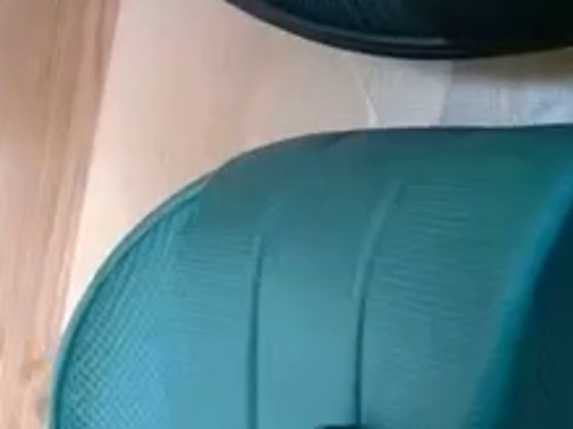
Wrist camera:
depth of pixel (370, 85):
16.9 centimetres
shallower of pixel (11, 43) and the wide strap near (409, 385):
the wide strap near (409, 385)
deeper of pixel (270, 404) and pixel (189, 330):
pixel (189, 330)
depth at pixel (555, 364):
10.9 centimetres
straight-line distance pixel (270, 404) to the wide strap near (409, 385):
2.9 centimetres
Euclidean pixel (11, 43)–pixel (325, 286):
15.3 centimetres
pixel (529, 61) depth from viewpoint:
15.1 centimetres
